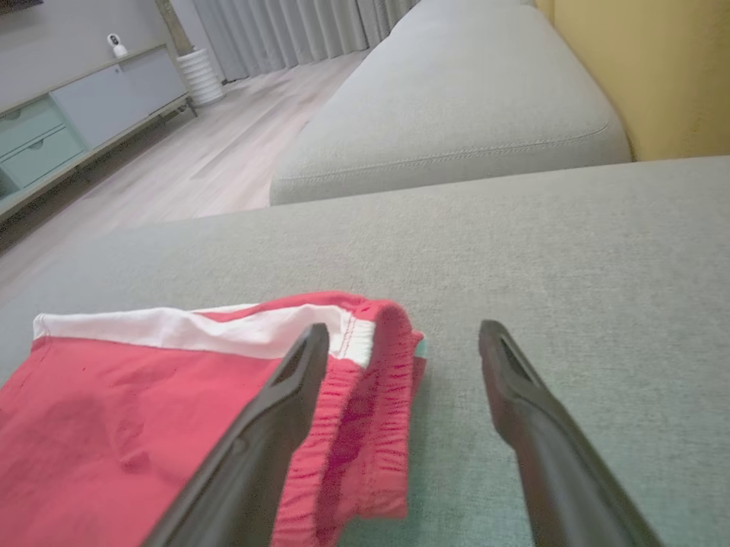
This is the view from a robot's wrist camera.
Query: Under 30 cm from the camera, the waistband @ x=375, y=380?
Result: Yep
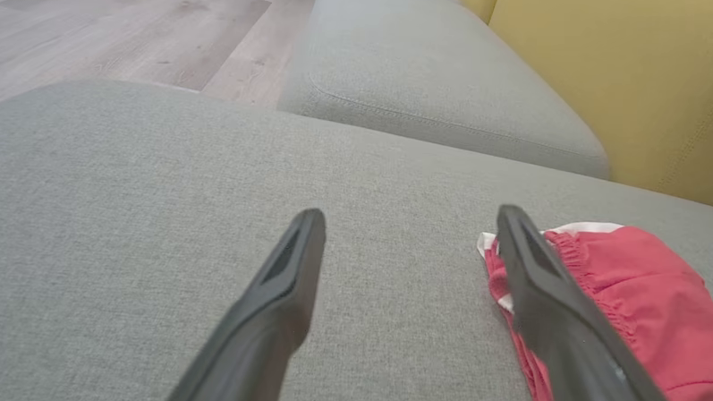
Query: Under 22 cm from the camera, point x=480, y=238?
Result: Nope
